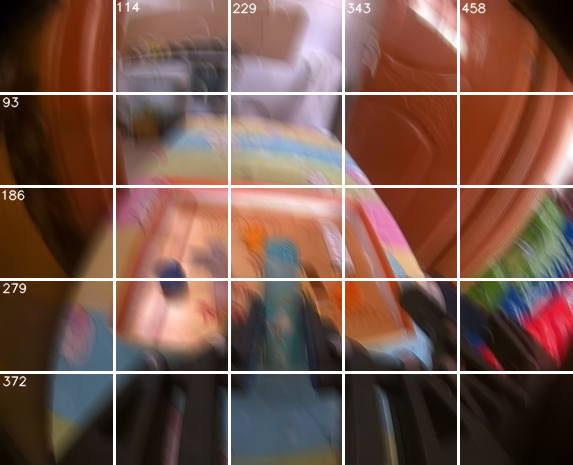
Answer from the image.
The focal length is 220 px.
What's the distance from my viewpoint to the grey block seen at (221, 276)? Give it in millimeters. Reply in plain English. Around 207mm.
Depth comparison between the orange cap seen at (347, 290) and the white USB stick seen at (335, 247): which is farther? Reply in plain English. The white USB stick is deeper.
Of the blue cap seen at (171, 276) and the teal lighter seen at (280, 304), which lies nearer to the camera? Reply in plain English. The teal lighter.
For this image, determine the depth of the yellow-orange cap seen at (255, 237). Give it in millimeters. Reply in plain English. About 271mm from the camera.
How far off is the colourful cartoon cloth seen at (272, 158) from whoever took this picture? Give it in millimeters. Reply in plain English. About 454mm from the camera.
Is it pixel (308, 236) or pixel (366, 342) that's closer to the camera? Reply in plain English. Pixel (366, 342) is closer.
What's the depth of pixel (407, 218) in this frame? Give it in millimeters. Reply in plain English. The camera is 704mm from pixel (407, 218).
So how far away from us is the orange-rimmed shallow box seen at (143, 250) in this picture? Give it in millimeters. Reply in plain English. Estimated at 212mm.
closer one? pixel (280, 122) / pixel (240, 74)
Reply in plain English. Pixel (240, 74) sits closer.
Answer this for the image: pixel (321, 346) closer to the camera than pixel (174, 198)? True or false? True
